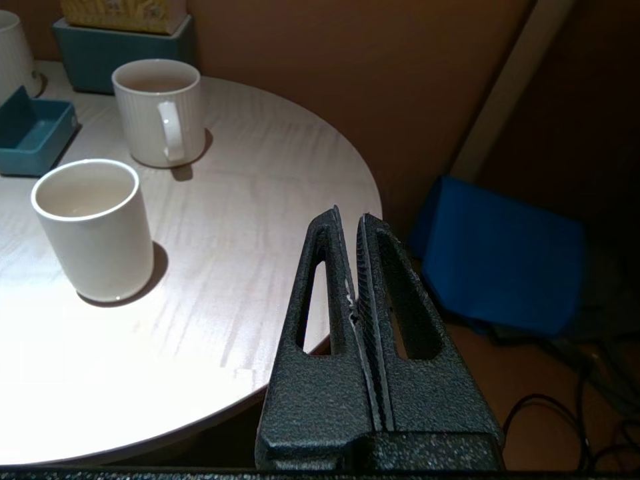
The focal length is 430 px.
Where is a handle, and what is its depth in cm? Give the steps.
Pixel: (175, 152)
Edges: (167, 101), (176, 161)
Apparent size = √((176 - 167)² + (161 - 101)²) = 61 px
Physical size ≈ 6.4 cm
Depth = focal length × physical size / apparent size = 430 × 6.4 / 61 = 45.1 cm
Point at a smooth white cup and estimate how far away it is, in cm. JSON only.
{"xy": [6, 64], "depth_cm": 55.0}
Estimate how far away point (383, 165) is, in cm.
87.2
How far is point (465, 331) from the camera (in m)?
0.748
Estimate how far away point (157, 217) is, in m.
0.453
